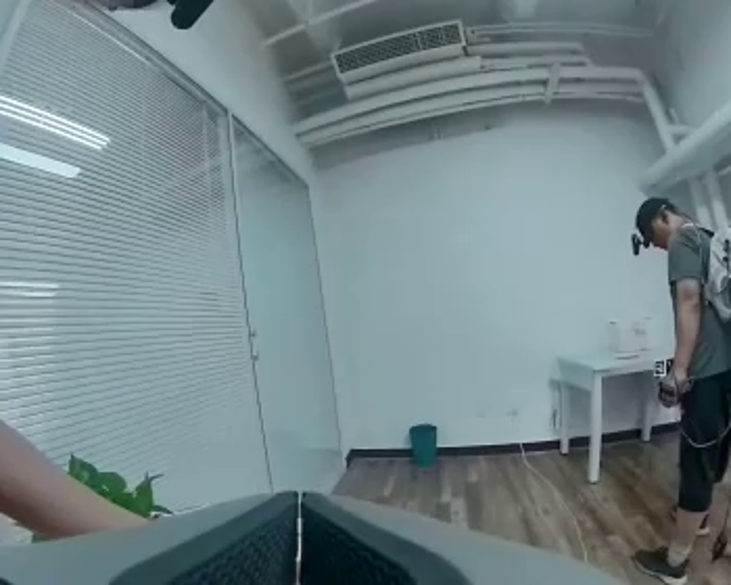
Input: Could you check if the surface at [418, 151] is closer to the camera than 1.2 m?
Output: No.
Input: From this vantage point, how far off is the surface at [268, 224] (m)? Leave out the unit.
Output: 1.78
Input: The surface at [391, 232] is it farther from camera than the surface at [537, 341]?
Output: Yes.
